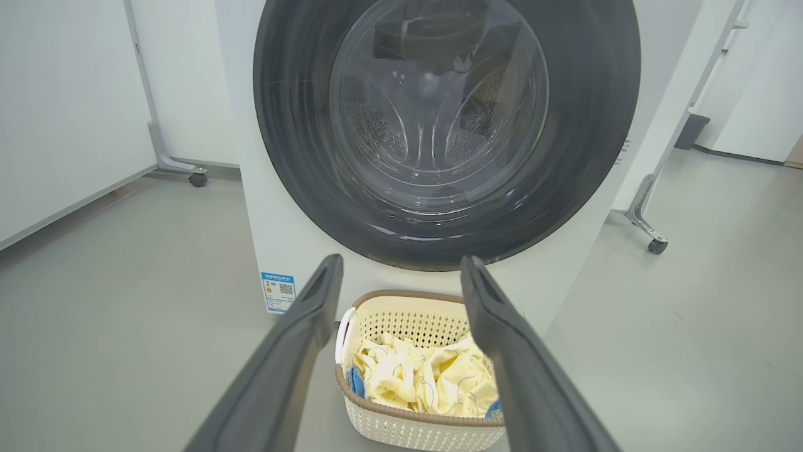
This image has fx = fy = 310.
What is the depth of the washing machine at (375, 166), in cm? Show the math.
Actual span ≈ 52.1 cm
Edge pixels: (240, 166), (615, 166)
Span in the image = 615 - 240 = 375 px
Distance from the camera = focal length × actual span / span in the image = 310 × 52.1 / 375 = 43.1 cm
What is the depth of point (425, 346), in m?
0.604
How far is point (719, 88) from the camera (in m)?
2.725
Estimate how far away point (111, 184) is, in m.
0.965
